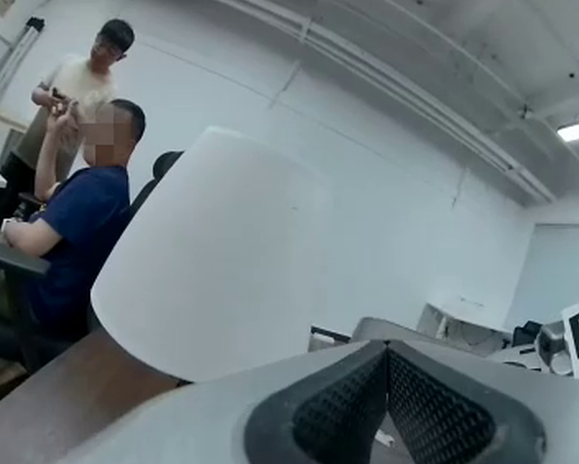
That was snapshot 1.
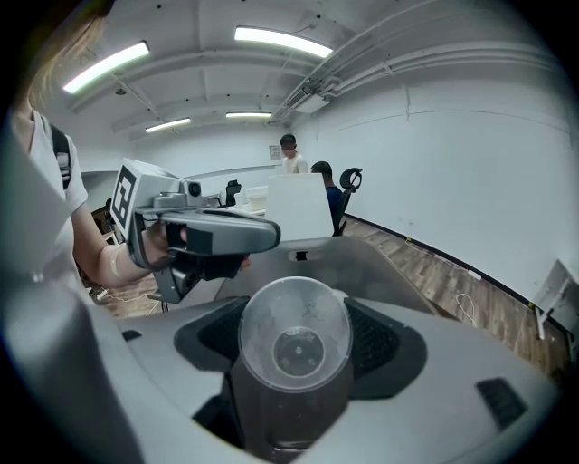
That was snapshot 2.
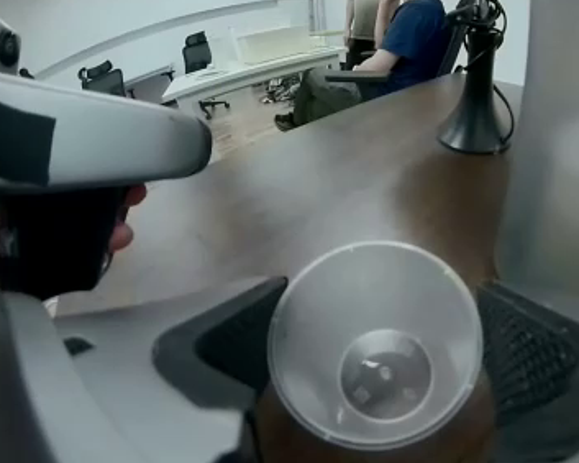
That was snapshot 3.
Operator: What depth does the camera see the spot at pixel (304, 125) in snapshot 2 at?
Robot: roughly 12.2 feet
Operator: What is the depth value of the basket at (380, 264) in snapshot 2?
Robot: roughly 0.7 feet
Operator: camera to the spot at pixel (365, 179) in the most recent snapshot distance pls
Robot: roughly 0.8 feet
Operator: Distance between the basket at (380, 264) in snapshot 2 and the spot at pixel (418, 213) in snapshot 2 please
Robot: roughly 7.9 feet
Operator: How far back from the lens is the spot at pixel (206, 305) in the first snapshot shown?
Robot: roughly 0.5 feet
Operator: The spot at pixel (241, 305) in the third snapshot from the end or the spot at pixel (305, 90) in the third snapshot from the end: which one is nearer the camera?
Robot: the spot at pixel (241, 305) in the third snapshot from the end
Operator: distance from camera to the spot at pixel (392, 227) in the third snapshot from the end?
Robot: roughly 8.5 feet
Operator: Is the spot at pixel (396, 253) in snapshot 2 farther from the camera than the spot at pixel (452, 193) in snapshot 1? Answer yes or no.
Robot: no
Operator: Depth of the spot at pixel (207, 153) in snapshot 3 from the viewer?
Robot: roughly 0.3 feet
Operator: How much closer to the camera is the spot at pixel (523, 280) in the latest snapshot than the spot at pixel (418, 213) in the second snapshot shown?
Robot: 5.4 feet
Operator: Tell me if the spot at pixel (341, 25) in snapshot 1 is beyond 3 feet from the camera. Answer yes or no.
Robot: yes
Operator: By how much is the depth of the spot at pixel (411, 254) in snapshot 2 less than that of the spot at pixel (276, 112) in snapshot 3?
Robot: 3.2 feet
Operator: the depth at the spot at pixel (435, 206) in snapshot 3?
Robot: roughly 0.6 feet
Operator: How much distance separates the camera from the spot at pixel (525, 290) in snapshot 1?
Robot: roughly 7.2 feet
